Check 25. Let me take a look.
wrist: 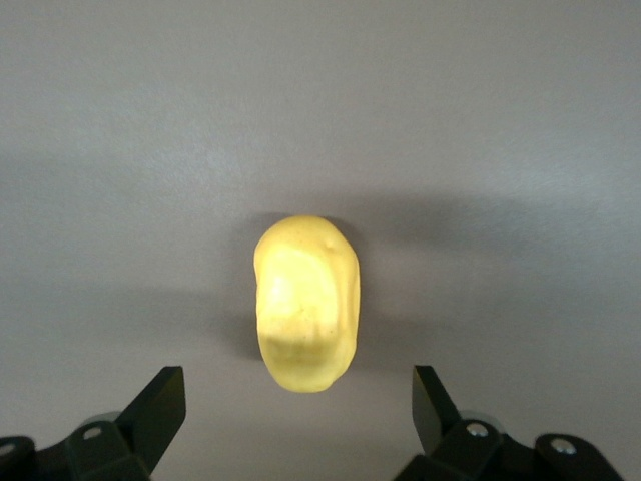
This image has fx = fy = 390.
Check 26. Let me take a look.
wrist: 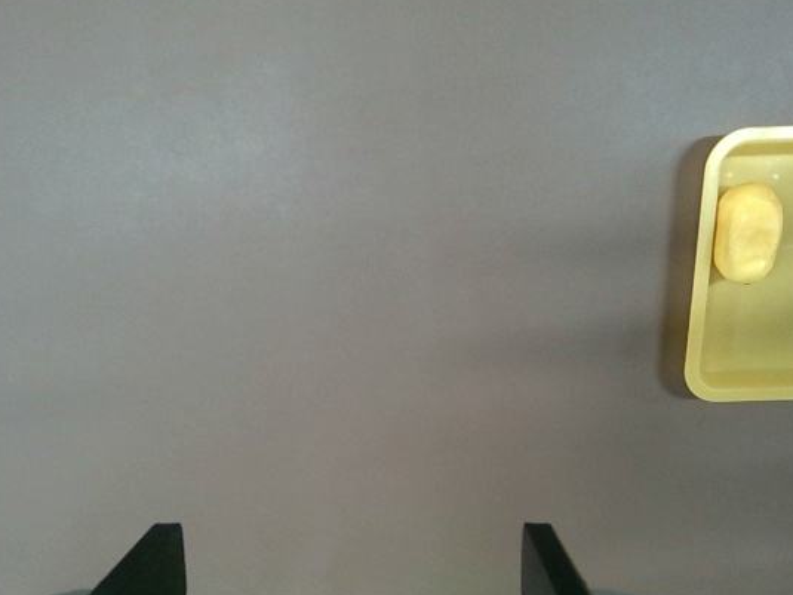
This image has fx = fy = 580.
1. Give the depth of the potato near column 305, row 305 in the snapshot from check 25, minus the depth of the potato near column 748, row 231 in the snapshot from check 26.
-0.332 m.
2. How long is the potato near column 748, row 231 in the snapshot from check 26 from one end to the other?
0.090 m.
